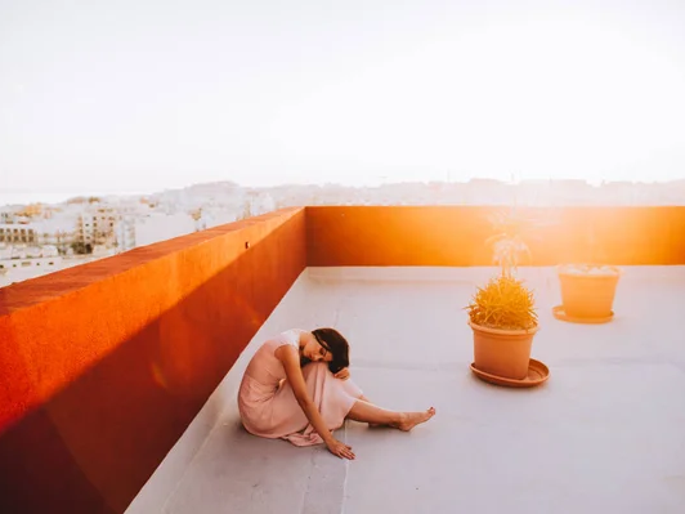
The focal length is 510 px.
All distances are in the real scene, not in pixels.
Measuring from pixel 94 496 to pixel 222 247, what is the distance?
166 cm

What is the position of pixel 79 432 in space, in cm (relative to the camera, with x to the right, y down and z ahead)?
(-75, 50, 146)

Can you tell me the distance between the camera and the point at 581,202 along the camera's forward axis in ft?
25.3

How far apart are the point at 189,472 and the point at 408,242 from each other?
5.69m

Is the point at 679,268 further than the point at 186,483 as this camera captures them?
Yes

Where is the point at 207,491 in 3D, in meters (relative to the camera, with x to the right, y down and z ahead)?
(-0.59, 1.03, 2.25)

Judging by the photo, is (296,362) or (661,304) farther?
(661,304)

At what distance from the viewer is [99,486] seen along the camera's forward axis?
158 centimetres

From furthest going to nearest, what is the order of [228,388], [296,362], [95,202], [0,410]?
[95,202] → [228,388] → [296,362] → [0,410]

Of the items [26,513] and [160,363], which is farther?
[160,363]

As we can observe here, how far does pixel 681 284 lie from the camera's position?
7.02m

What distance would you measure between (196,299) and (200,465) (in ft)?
2.62

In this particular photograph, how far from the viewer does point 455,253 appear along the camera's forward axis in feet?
25.1

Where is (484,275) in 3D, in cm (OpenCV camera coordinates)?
(215, 27, 759)

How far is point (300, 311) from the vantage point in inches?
227

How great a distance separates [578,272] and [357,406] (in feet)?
11.2

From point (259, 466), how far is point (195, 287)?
3.04ft

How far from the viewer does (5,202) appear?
6.57m

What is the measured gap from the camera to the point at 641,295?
20.8 feet

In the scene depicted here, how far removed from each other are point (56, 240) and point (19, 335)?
495 centimetres

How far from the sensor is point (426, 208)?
767 centimetres

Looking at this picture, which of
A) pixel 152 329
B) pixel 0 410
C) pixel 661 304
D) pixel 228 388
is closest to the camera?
pixel 0 410

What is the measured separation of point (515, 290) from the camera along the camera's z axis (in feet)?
11.4
